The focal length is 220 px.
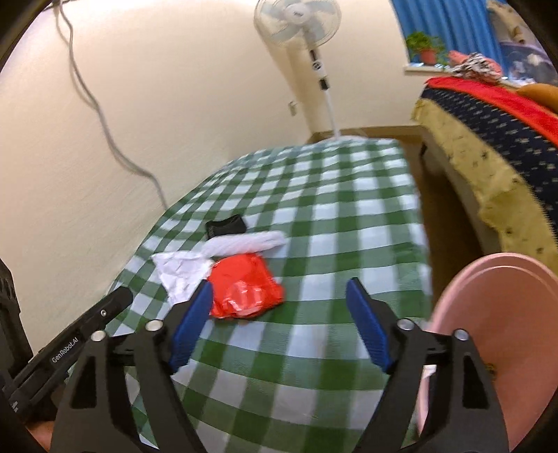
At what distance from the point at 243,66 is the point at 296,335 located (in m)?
0.916

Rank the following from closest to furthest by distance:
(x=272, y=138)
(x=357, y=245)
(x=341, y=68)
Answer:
(x=357, y=245) < (x=272, y=138) < (x=341, y=68)

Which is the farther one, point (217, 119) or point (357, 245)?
point (217, 119)

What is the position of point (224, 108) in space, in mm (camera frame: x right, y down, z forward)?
(-177, -392, 603)

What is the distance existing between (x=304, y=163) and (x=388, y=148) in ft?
0.592

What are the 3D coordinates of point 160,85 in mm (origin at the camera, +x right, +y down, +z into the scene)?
(-286, -348, 373)

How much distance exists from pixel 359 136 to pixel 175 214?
1281 mm

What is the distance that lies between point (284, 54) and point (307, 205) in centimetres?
130.2

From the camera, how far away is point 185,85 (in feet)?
1.457

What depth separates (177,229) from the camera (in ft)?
1.219

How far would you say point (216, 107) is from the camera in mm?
569

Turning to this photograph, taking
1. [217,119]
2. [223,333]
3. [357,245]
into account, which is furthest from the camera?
[217,119]

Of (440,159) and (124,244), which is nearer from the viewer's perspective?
(124,244)

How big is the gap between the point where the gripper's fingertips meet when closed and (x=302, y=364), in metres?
0.076

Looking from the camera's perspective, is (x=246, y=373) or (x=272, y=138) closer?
(x=246, y=373)

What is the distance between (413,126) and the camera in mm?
1126

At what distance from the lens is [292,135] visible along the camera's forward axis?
44.16 inches

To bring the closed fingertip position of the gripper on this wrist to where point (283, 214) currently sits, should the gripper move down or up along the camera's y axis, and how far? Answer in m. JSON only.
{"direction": "up", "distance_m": 0.058}

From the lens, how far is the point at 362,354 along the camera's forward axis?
0.134 m

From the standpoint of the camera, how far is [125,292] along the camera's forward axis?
0.148 m

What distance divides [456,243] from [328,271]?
641 millimetres

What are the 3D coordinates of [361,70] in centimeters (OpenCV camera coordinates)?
(52.1, -100.1, 100.6)

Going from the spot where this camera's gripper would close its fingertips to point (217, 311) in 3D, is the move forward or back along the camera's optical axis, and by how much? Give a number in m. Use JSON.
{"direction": "forward", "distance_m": 0.048}

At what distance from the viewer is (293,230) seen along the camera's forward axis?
0.908 feet

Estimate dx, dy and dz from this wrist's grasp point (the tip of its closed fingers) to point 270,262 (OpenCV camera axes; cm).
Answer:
(-1.1, 0.3, 12.0)

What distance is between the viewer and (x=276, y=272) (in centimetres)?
23.5

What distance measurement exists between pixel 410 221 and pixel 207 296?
22.2cm
